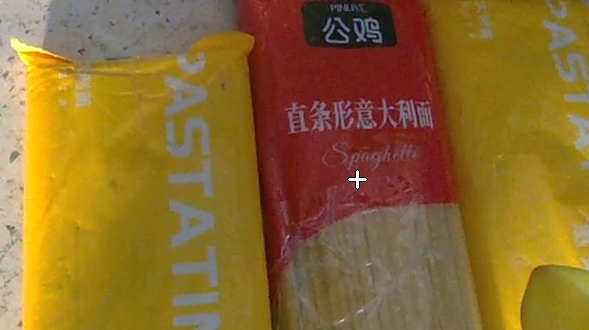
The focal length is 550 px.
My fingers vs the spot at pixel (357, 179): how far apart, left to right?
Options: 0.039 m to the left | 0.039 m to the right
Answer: 0.039 m to the right
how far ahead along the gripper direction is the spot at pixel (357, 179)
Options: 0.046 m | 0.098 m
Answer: 0.098 m
